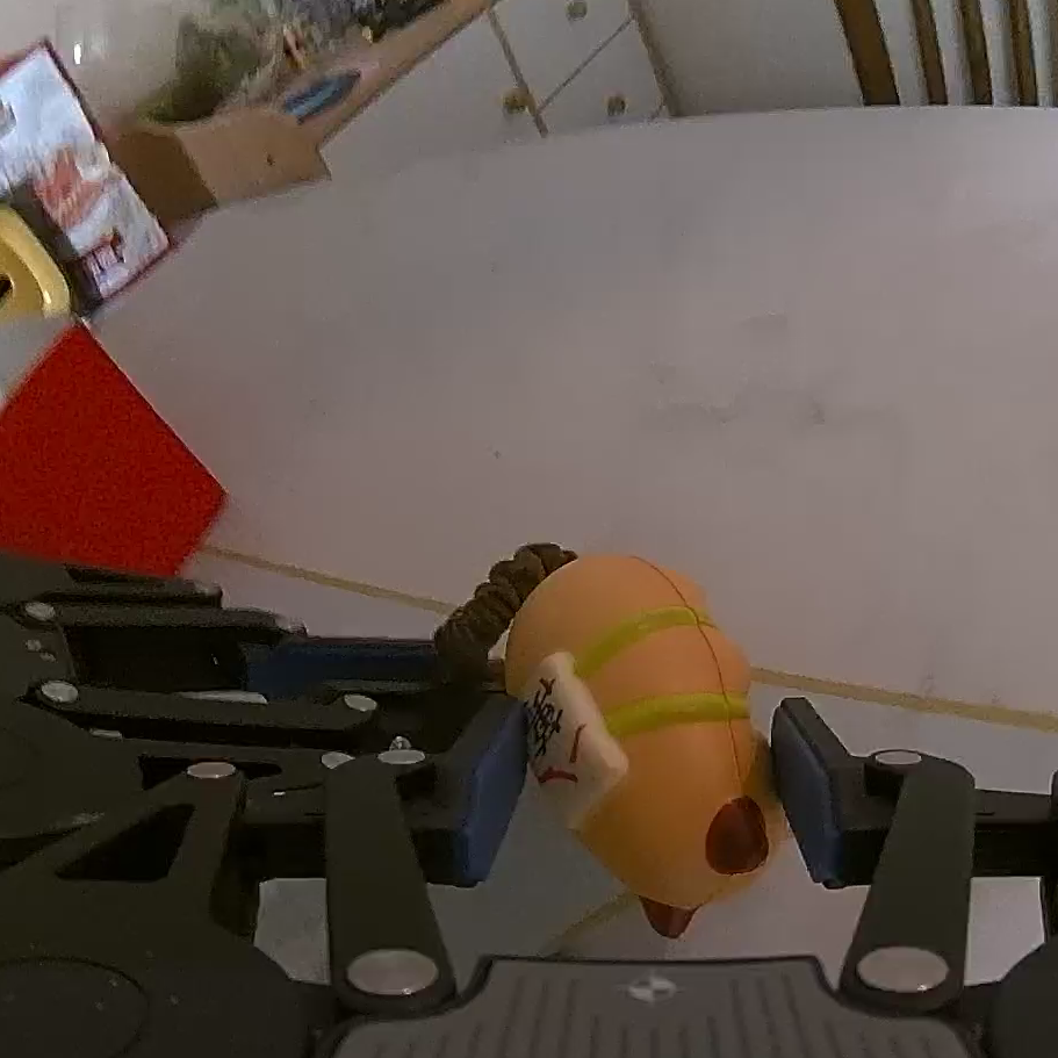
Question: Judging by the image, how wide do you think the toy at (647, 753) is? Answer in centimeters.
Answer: Roughly 4.0 centimeters.

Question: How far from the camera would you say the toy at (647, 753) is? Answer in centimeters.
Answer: Roughly 13.0 centimeters.

